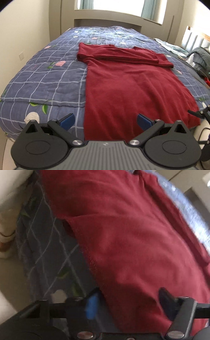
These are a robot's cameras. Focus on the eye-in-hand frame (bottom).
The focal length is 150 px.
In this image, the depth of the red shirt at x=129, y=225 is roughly 19.9 cm.
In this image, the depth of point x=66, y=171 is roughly 21.3 cm.
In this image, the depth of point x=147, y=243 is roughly 20.1 cm.
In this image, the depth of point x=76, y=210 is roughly 19.0 cm.
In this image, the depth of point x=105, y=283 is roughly 14.8 cm.
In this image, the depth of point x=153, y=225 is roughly 24.3 cm.
